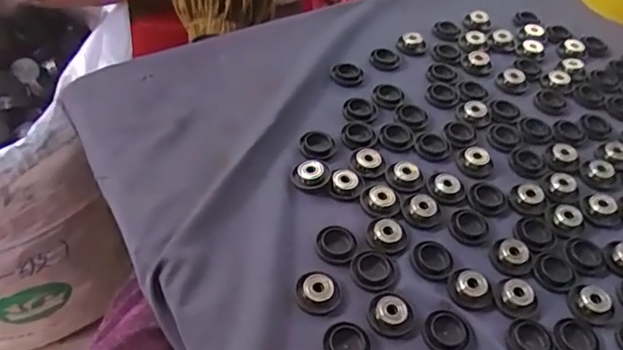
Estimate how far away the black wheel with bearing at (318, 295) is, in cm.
40.1
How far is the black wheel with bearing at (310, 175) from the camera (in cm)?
47.0
